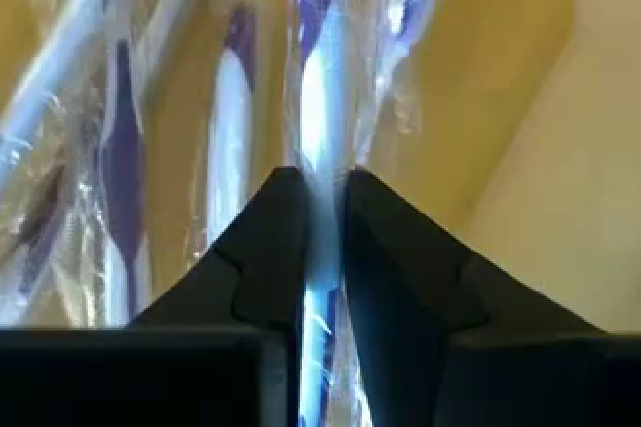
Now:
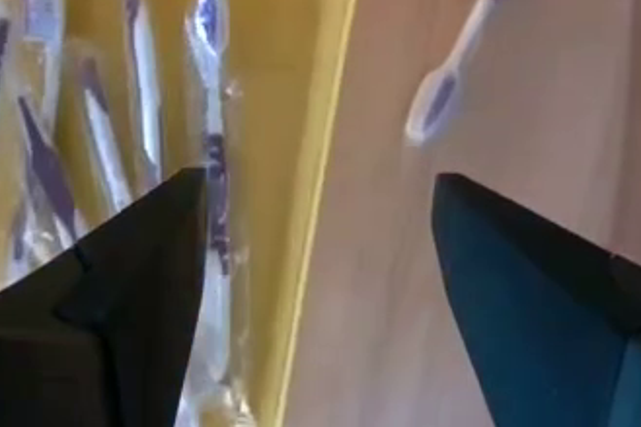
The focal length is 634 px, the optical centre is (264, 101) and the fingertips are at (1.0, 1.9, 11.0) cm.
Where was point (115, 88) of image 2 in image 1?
[271, 59]
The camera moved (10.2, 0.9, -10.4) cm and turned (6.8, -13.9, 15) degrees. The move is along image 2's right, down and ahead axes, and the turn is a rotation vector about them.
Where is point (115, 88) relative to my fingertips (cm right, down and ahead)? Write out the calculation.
Same point in image 1: (271, 59)
Lens distortion: small
Corrected for the turn = (271, 59) rotated by (-6.8, 13.9, -15) degrees = (425, 113)
Parallax in x = 425 − 115 = 310 px
Pixels from centre = 425 − 264 = 161 px
Depth = (focal length × move right − pixels from centre × move ahead) / parallax = (634 × 10.2 − 161 × (-10.4)) / 310 = (6466.8 − (-1674.4)) / 310 = 8141.2 / 310 = 26.3 cm
Right of the camera = (x − centre x) × depth / focal length = (115 − 264) × 26.3 / 634 = -6.2 cm
Down from the camera = (y − centre y) × depth / focal length = (88 − 101) × 26.3 / 634 = -0.5 cm
From the fingertips = (right, down, depth) − fingertips = (-6.2, -0.5, 26.3) − (1.0, 1.9, 11.0) = (-7.2, -2.4, 15.3) cm
Between the fingers? no
